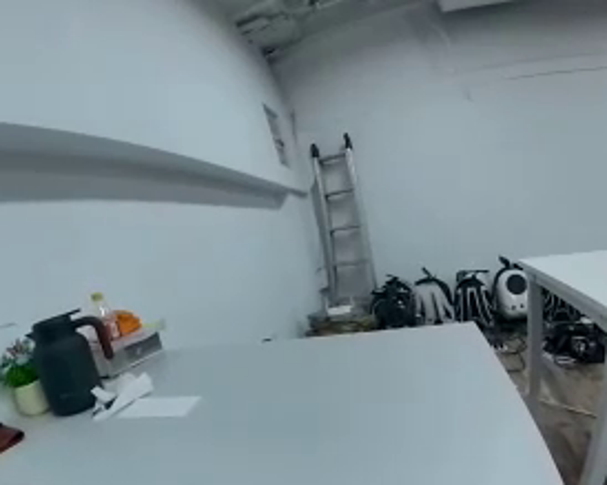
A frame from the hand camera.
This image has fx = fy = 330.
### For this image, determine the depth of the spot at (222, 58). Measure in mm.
2066 millimetres.

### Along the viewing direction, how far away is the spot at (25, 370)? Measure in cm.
It's roughly 52.6 centimetres from the lens.

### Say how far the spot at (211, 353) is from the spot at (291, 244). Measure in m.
Estimated: 1.871 metres.

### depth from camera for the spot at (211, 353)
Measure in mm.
The camera is 816 millimetres from the spot at (211, 353).

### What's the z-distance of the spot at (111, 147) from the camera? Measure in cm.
Depth: 98.2 centimetres.

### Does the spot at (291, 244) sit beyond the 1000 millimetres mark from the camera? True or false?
True.

